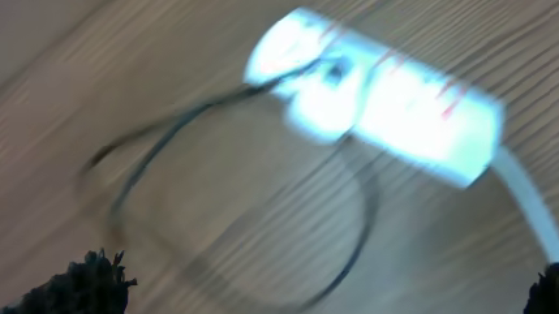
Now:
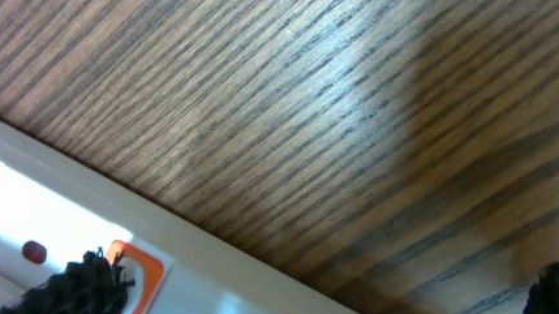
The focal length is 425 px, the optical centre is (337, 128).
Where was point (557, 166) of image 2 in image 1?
[515, 40]
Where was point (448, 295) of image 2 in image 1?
[483, 83]
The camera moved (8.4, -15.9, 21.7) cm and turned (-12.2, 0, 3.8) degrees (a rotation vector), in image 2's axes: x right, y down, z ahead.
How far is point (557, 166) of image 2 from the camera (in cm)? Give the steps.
In image 1: (515, 40)
Lens distortion: small
Corrected for the turn = (515, 40) rotated by (12.2, 0, -3.8) degrees = (518, -73)
Parallax in y = -73 - 166 = -239 px
Pixels from centre = -73 - 128 = -201 px
Depth = (focal length * move down - pixels from centre * move ahead) / parallax = (425 * (-15.9) - (-201) * 21.7) / (-239) = (-6757.5 - (-4361.7)) / (-239) = -2395.8 / (-239) = 10.0 cm
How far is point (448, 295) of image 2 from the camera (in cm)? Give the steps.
In image 1: (483, 83)
Lens distortion: small
Corrected for the turn = (483, 83) rotated by (12.2, 0, -3.8) degrees = (484, -22)
Parallax in y = -22 - 295 = -317 px
Pixels from centre = -22 - 128 = -150 px
Depth = (focal length * move down - pixels from centre * move ahead) / parallax = (425 * (-15.9) - (-150) * 21.7) / (-317) = (-6757.5 - (-3255)) / (-317) = -3502.5 / (-317) = 11.0 cm
